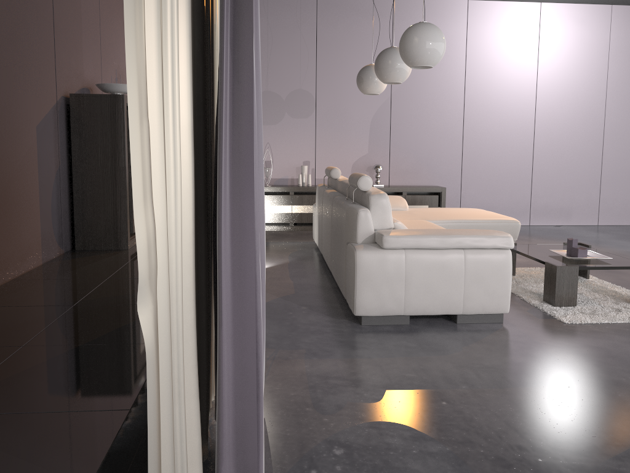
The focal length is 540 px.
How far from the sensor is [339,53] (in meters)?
7.11

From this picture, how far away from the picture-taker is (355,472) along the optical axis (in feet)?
5.62

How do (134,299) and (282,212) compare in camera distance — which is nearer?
(134,299)

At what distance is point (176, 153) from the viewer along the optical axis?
1221 millimetres

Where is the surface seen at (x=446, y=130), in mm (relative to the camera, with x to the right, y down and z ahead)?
(1777, -1067, 7338)

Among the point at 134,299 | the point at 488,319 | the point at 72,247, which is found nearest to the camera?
the point at 134,299

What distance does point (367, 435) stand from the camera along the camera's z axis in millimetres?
1938

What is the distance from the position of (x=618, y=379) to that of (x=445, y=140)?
5.21 metres

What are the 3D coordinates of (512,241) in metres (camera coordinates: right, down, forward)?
(1.14, 0.19, 3.16)

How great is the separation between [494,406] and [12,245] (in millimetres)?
2546

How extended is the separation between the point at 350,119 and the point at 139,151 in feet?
20.8

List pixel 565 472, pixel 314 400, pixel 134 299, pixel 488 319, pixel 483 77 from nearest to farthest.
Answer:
pixel 565 472, pixel 314 400, pixel 134 299, pixel 488 319, pixel 483 77

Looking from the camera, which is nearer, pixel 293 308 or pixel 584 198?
pixel 293 308

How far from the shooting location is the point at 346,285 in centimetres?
338

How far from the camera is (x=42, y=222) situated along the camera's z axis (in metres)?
3.33

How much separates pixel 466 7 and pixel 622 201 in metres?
3.48

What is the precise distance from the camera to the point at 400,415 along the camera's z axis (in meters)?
2.09

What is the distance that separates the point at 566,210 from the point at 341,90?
3.56 m

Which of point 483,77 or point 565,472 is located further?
point 483,77

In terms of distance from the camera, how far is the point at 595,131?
24.7 ft

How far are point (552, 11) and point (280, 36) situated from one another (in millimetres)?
3662

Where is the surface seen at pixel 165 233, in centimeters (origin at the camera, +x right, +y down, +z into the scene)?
(-31, 5, 112)

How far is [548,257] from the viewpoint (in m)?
3.84
